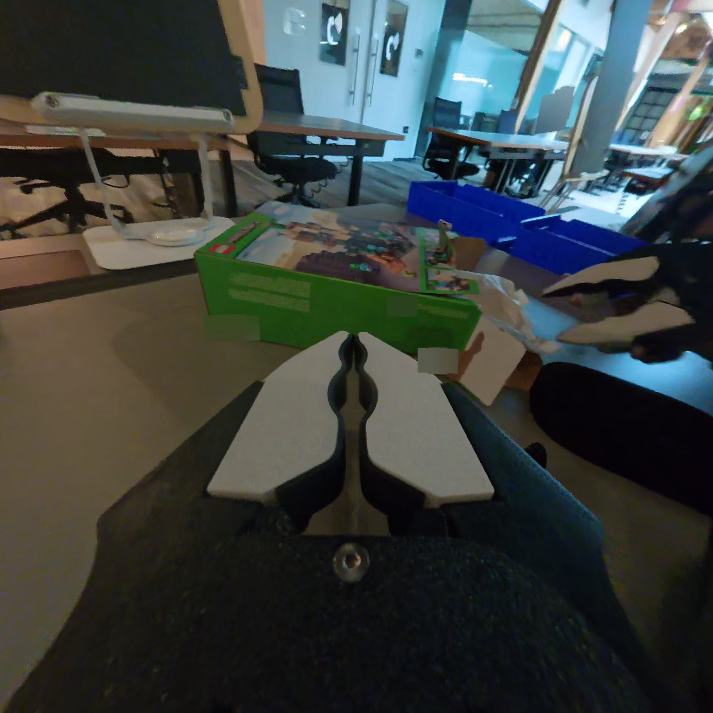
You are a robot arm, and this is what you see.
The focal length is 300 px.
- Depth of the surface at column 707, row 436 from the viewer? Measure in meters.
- I'd say 0.275 m.
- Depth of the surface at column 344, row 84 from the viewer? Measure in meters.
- I'd say 4.486 m.
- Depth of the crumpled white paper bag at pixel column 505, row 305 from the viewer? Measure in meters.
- I'd say 0.349 m.
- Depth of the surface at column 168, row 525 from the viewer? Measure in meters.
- I'd say 0.057 m.
